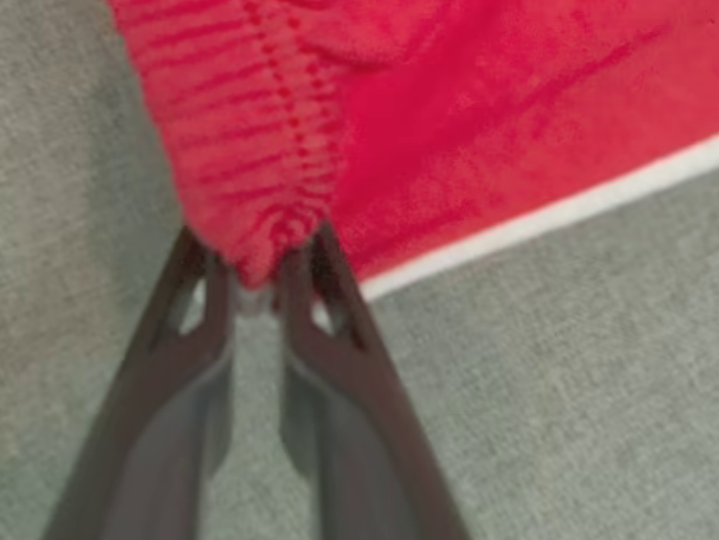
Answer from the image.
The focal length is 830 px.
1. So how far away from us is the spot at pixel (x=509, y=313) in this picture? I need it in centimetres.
15.2
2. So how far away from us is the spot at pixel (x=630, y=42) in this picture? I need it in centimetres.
13.8
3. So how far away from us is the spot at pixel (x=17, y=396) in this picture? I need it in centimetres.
12.5
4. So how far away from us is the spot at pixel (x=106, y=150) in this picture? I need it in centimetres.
12.5
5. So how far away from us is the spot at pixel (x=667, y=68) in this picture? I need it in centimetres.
13.7
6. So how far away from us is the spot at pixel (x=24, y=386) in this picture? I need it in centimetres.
12.5
